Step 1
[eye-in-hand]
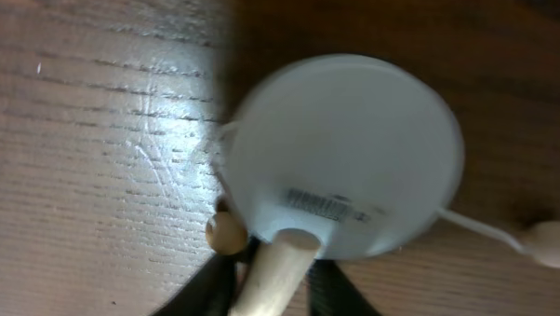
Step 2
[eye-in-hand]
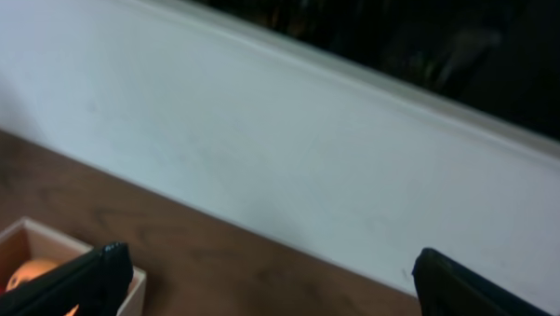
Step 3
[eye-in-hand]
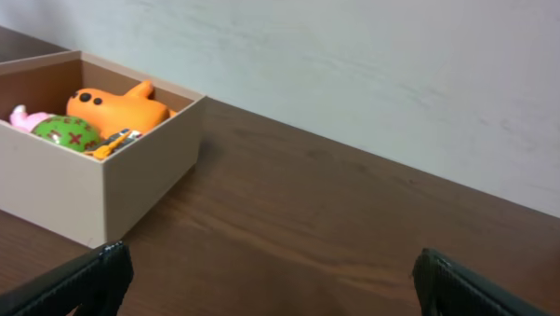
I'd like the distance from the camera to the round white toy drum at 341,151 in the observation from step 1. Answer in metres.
0.065
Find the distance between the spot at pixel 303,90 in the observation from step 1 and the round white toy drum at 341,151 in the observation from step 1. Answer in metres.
0.015
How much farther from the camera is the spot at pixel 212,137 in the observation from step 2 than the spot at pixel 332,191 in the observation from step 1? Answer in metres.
0.478
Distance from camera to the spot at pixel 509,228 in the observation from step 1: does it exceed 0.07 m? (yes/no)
Yes.
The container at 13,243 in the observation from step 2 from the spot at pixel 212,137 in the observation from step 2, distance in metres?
0.319
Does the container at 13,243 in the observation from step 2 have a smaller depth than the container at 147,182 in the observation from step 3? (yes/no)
No.
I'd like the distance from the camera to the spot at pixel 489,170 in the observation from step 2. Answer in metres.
0.486
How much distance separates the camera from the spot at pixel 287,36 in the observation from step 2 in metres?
0.473
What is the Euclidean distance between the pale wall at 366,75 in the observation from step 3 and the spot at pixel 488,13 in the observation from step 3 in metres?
0.202
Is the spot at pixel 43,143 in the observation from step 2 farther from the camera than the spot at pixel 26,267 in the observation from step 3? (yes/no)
Yes.
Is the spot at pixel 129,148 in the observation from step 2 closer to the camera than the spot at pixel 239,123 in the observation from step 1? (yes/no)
No.
